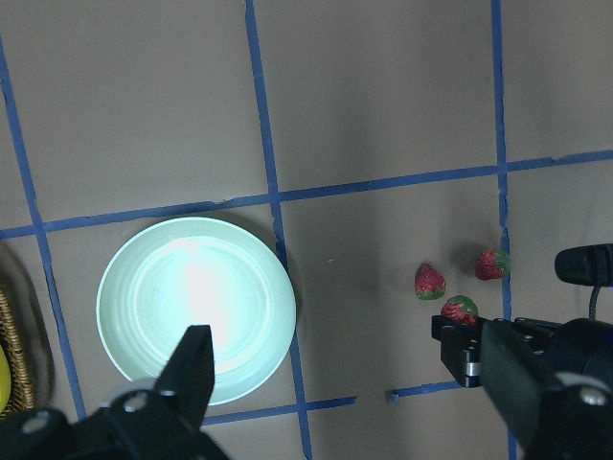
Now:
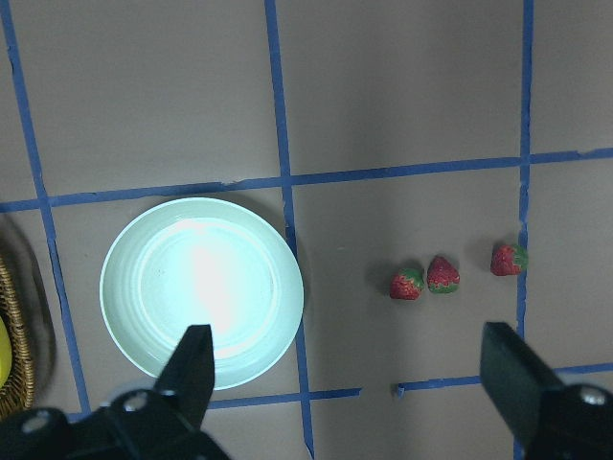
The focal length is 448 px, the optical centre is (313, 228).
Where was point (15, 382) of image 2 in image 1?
[15, 407]
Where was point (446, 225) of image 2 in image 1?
[431, 234]
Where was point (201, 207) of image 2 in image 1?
[193, 226]
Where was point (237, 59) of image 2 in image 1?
[222, 84]
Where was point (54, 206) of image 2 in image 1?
[49, 231]
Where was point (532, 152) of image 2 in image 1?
[508, 161]
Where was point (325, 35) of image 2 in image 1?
[305, 58]
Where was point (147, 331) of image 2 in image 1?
[144, 350]
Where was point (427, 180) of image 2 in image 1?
[410, 191]
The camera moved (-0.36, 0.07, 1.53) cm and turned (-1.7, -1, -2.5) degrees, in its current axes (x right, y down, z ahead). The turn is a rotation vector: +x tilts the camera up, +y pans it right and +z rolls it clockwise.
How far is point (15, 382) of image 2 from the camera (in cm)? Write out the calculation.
In image 1: (15, 407)
Lens distortion: small
Corrected for the turn = (15, 407) rotated by (1.7, 1, 2.5) degrees = (22, 377)
Parallax in x = 22 - 15 = 7 px, too small to triangulate
Depth: about 45.3 cm
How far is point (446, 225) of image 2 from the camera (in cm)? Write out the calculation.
In image 1: (431, 234)
Lens distortion: small
Corrected for the turn = (431, 234) rotated by (1.7, 1, 2.5) degrees = (439, 226)
Parallax in x = 439 - 446 = -7 px, too small to triangulate
Depth: about 45.8 cm
